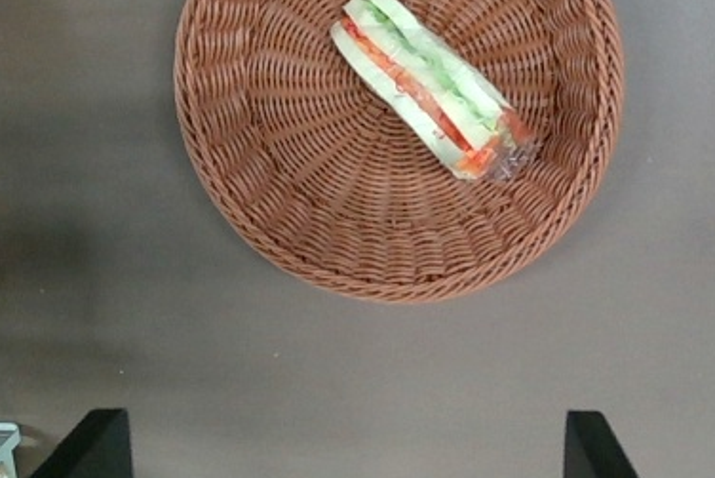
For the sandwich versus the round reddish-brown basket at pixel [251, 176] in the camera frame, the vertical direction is up.
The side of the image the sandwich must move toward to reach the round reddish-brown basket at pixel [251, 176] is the left.
